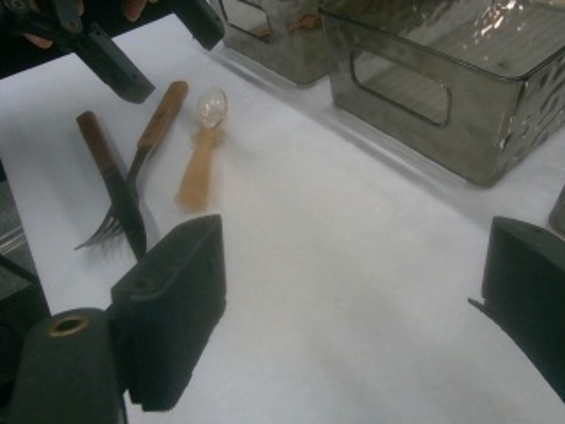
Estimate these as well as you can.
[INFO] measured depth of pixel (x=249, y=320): 203mm
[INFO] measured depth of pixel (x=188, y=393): 185mm
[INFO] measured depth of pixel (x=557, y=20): 335mm
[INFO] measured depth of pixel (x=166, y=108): 345mm
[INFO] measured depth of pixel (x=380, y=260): 210mm
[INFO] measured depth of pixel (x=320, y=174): 266mm
